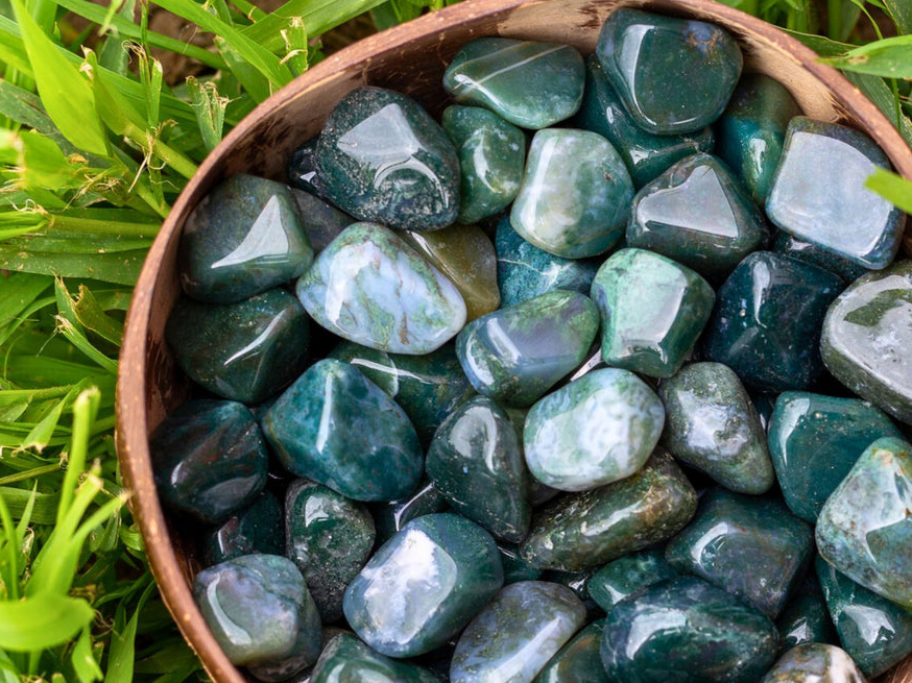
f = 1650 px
Q: distance between the teal stone seen at 687,647 and the polished green stone seen at 613,519? 22 millimeters
What is the true length of the polished green stone seen at 613,519, not its size in pixels? 27 millimeters
what depth is the teal stone seen at 687,647 at 239 millimeters
